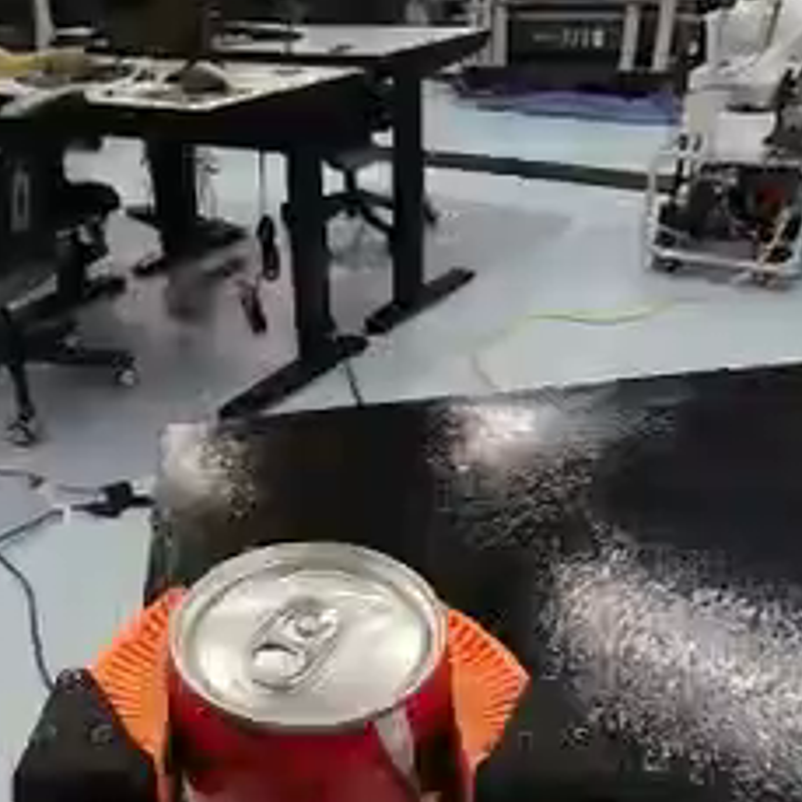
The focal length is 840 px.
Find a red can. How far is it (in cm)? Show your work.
Position in the image: (306, 646)
Edge pixels: (187, 786), (418, 786)
Size in the image = 418 - 187 = 231 px
Physical size ~ 4.4 cm
Depth = focal length * physical size / size in the image = 840 * 4.4 / 231 = 16.0 cm
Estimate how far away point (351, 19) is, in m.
2.615
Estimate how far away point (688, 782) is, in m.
0.311
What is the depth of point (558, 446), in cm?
50.8
